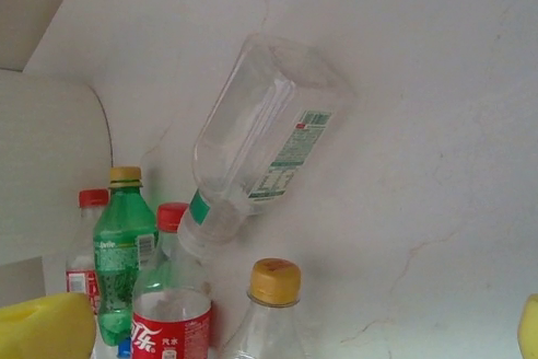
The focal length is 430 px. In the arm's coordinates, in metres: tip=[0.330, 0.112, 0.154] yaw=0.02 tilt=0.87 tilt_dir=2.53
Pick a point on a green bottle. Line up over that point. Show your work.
Green bottle: pixel (123, 250)
Spot straight below the gripper: (519, 235)
Error right in the picture ≈ -0.315 m
Error up in the picture ≈ -0.046 m
Picture right, in the arm's axes = (cos(yaw), sin(yaw)) = (cos(0.02), sin(0.02)) = (1.000, 0.020)
Picture up, in the arm's axes = (-sin(yaw), cos(yaw)) = (-0.020, 1.000)
Move = error right × picture right + error up × picture up = -0.315 × (1.000, 0.020) + (-0.046) × (-0.020, 1.000) = (-0.314, -0.052) m
Goal = tip + move = (0.330, 0.112) + (-0.314, -0.052) = (0.016, 0.060) m
Length of the move = √((-0.314)² + (-0.052)²) = 0.318 m
Lined up before moving (within 0.02 m)? 0.318 ≥ 0.02, so no
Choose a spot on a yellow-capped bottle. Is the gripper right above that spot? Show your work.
Yellow-capped bottle: pixel (271, 348)
Spot straight below the gripper: (519, 235)
Error right in the picture ≈ -0.126 m
Error up in the picture ≈ -0.078 m
Picture right, in the arm's axes = (cos(yaw), sin(yaw)) = (cos(0.02), sin(0.02)) = (1.000, 0.020)
Picture up, in the arm's axes = (-sin(yaw), cos(yaw)) = (-0.020, 1.000)
Move = error right × picture right + error up × picture up = -0.126 × (1.000, 0.020) + (-0.078) × (-0.020, 1.000) = (-0.124, -0.081) m
Goal = tip + move = (0.330, 0.112) + (-0.124, -0.081) = (0.206, 0.031) m
Length of the move = √((-0.124)² + (-0.081)²) = 0.148 m
Lined up (within 0.02 m)? 0.148 ≥ 0.02, so no
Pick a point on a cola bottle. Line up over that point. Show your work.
Cola bottle: pixel (171, 327)
Spot straight below the gripper: (519, 235)
Error right in the picture ≈ -0.232 m
Error up in the picture ≈ -0.093 m
Picture right, in the arm's axes = (cos(yaw), sin(yaw)) = (cos(0.02), sin(0.02)) = (1.000, 0.020)
Picture up, in the arm's axes = (-sin(yaw), cos(yaw)) = (-0.020, 1.000)
Move = error right × picture right + error up × picture up = -0.232 × (1.000, 0.020) + (-0.093) × (-0.020, 1.000) = (-0.230, -0.098) m
Goal = tip + move = (0.330, 0.112) + (-0.230, -0.098) = (0.100, 0.014) m
Length of the move = √((-0.230)² + (-0.098)²) = 0.250 m
Lined up before moving (within 0.02 m)? 0.250 ≥ 0.02, so no
